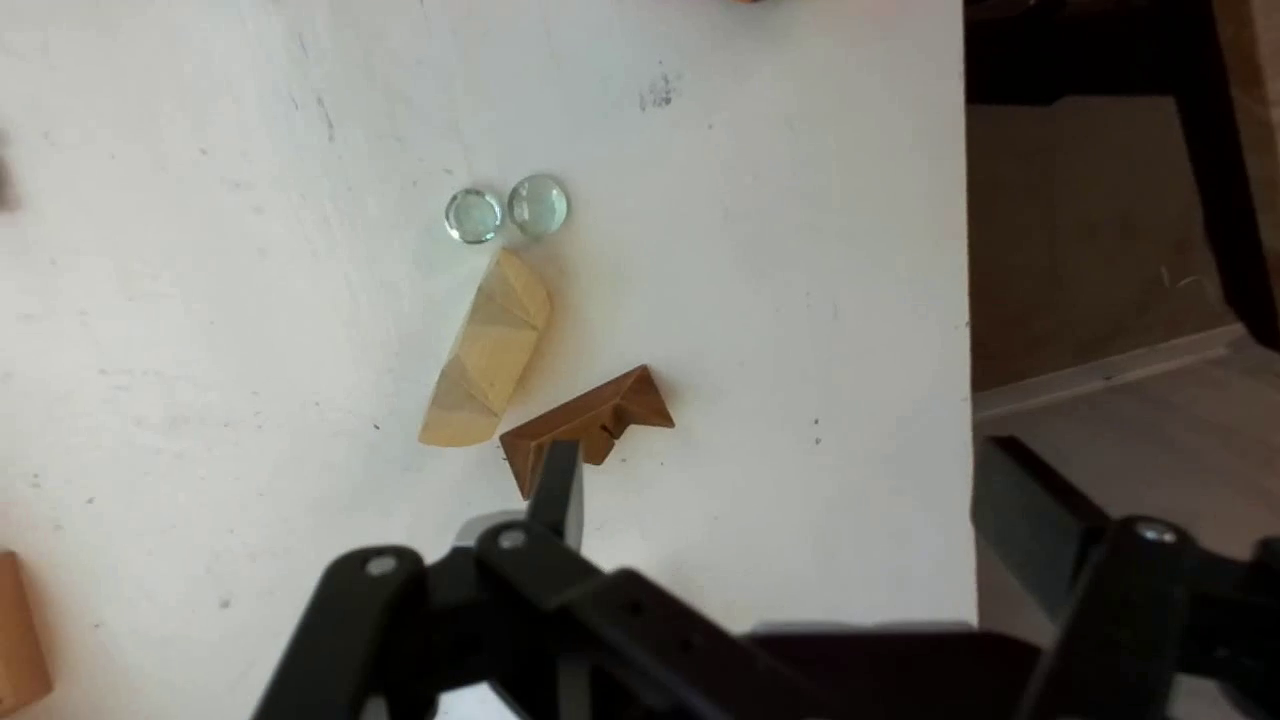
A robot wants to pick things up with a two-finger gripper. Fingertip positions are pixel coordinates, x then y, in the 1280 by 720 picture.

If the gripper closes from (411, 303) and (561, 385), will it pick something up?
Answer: Yes

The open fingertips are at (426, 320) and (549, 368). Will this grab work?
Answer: Yes

